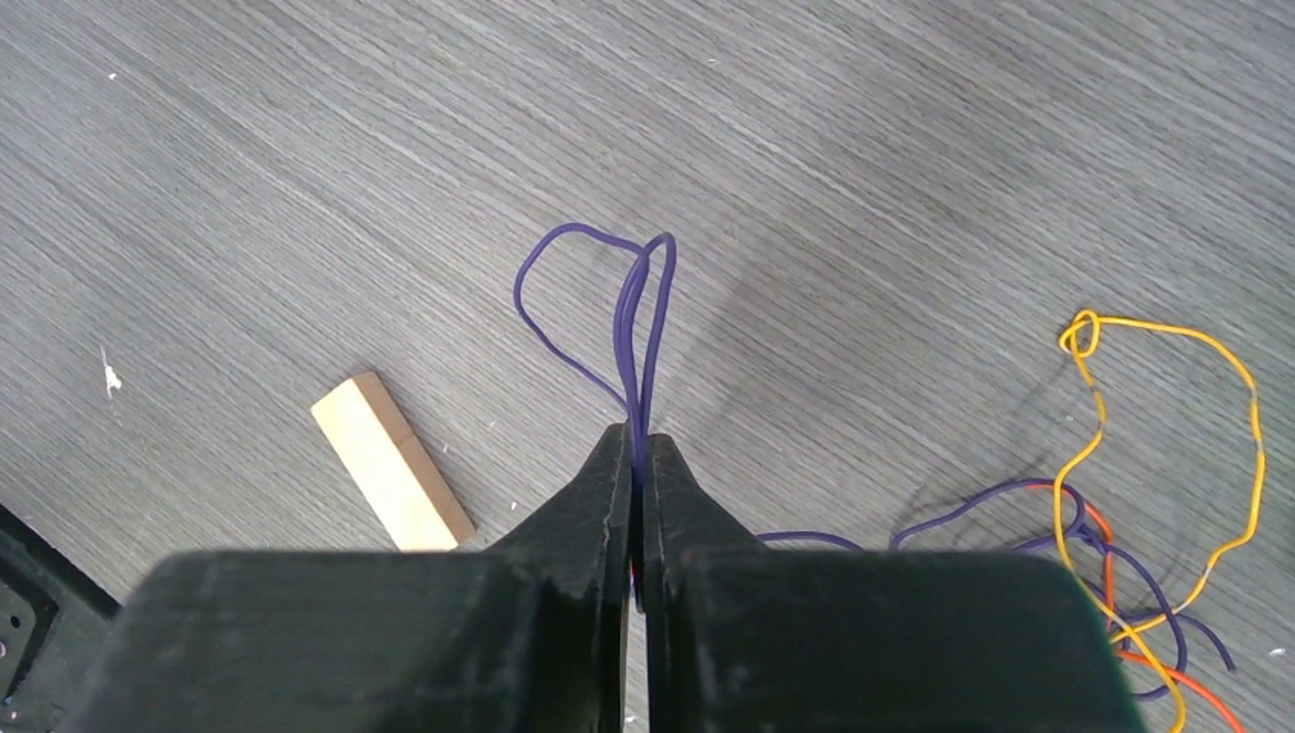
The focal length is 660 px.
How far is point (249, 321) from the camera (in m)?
0.27
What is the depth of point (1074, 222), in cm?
19.3
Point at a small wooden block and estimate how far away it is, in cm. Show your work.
Location: (384, 457)
Edge pixels: (361, 489), (423, 449)
Size in pixels = √((423 − 361)² + (489 − 449)²) = 74 px
Actual size ≈ 2.8 cm
Distance = focal length × actual size / size in pixels = 660 × 2.8 / 74 = 25.0 cm
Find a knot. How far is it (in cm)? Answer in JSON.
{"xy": [1086, 321], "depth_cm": 19.7}
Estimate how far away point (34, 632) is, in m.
0.32
